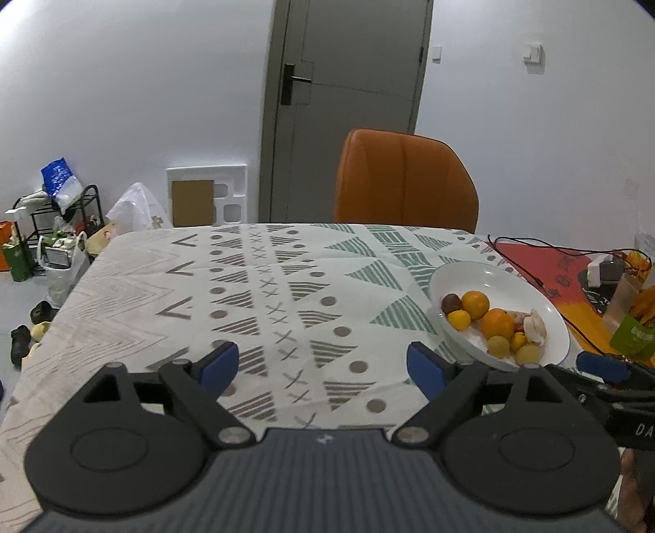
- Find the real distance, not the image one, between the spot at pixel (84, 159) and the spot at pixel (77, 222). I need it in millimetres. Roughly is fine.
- 373 millimeters
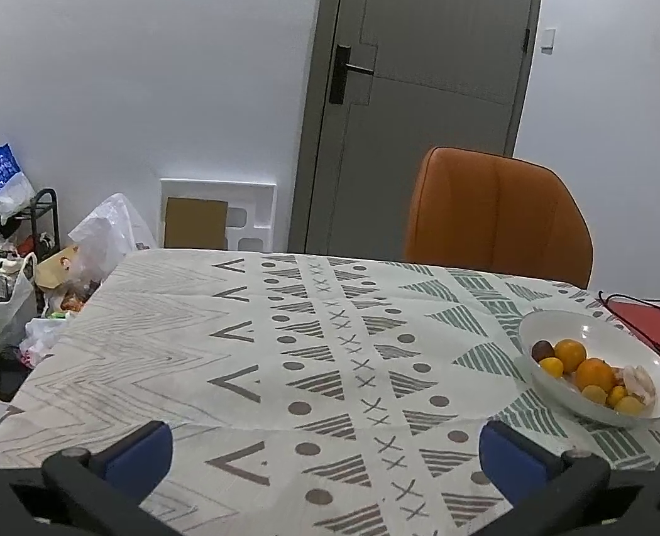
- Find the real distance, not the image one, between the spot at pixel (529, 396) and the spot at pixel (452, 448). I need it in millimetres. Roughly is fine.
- 120 millimeters
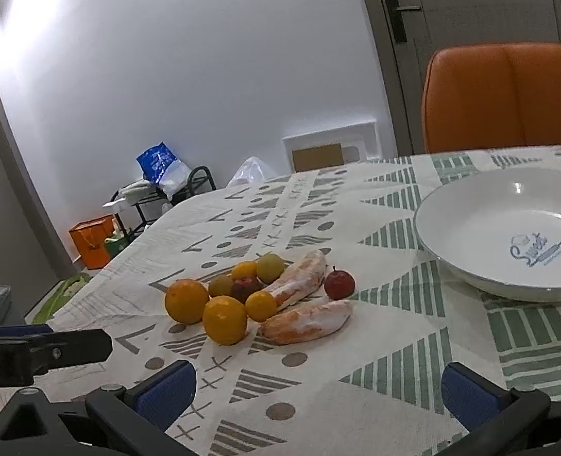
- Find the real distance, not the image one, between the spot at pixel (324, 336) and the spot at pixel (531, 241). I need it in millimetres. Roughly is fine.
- 202 millimeters
